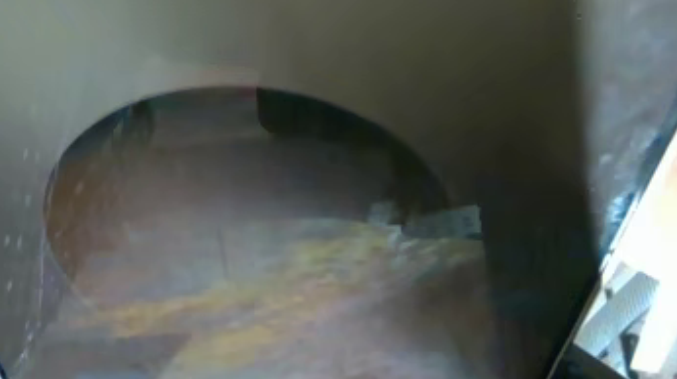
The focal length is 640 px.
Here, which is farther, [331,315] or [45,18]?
[331,315]

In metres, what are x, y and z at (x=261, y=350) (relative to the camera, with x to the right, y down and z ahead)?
(-0.010, 0.020, 0.079)

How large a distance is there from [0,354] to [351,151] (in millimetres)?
53

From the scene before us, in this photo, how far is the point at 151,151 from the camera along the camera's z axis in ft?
0.212

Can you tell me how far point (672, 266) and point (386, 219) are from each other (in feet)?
3.301

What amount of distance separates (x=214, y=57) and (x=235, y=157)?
0.45 inches

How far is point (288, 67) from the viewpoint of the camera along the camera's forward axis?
60mm

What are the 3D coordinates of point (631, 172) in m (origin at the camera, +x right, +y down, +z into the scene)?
(0.029, -0.002, 0.068)

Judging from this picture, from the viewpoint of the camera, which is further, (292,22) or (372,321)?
(372,321)

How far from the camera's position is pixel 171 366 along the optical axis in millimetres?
79

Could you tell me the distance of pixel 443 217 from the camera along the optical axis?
7.1 centimetres

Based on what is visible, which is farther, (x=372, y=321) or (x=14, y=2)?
(x=372, y=321)

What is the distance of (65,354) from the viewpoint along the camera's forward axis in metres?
0.078

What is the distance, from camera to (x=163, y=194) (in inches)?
2.65

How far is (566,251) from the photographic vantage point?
7.4cm

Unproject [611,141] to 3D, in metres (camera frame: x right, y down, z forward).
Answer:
(0.027, -0.005, 0.066)

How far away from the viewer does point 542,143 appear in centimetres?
6.6

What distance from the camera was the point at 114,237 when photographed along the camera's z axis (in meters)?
0.070
